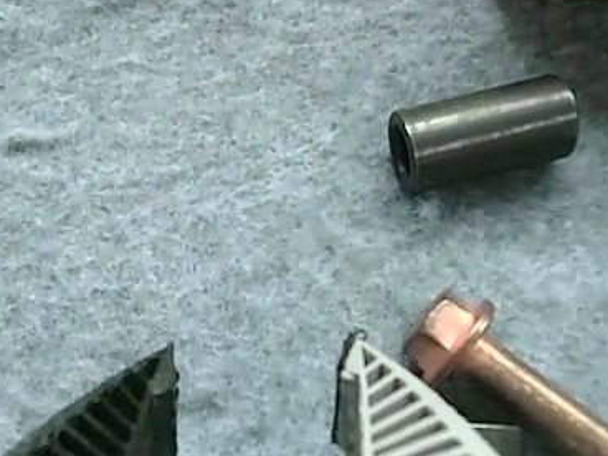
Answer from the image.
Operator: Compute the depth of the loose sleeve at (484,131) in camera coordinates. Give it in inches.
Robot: 6.1 inches
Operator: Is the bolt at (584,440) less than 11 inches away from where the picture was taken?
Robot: yes
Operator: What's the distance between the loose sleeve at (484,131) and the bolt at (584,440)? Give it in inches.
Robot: 2.4 inches
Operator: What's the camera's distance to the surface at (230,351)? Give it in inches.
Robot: 6.1 inches
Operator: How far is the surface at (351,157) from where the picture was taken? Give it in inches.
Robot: 6.7 inches
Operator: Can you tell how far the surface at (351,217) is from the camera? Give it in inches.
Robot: 6.5 inches
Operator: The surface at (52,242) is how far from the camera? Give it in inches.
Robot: 6.4 inches
